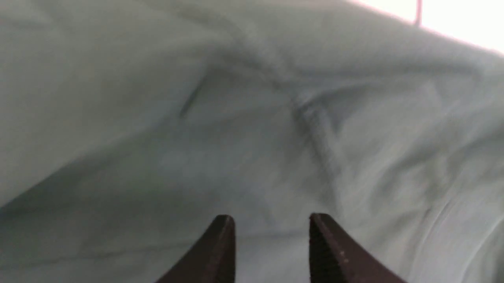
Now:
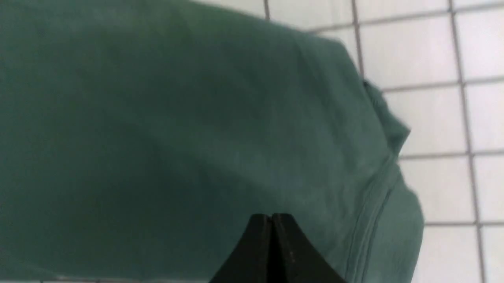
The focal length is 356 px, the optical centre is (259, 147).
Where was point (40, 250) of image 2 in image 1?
out of view
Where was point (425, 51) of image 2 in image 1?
out of view
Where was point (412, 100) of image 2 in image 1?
out of view
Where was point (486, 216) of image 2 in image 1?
out of view
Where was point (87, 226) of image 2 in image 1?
out of view
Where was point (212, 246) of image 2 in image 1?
out of view
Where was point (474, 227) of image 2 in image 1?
out of view
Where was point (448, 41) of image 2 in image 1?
out of view
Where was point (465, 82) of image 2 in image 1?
out of view
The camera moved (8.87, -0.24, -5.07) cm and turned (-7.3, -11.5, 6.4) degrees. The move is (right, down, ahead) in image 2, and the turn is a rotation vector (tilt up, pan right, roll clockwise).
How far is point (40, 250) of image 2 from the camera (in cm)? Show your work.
Match in image 1: out of view, so can't triangulate
Estimated depth ≈ 23.6 cm
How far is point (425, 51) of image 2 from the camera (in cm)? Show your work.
Match in image 1: out of view, so can't triangulate
Estimated depth ≈ 19.7 cm
